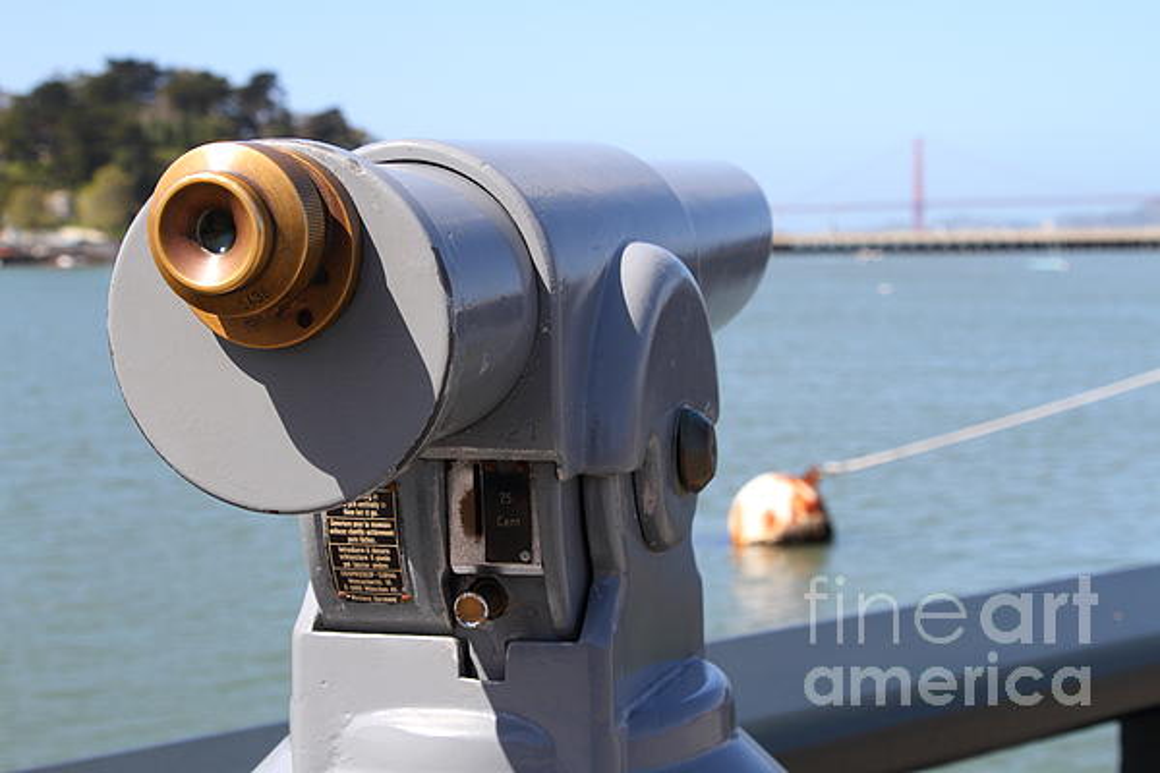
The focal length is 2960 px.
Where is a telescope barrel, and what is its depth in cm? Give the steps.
Position in the image: (393, 304)
Opposite edges: (115, 362), (764, 223)
Apparent size = sqrt((764 - 115)^2 + (362 - 223)^2) = 664 px
Actual size: about 42.2 cm
Depth = focal length * actual size / apparent size = 2960 * 42.2 / 664 = 188.1 cm
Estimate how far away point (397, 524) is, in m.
2.022
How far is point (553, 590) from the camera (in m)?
2.029
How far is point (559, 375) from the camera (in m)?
1.992
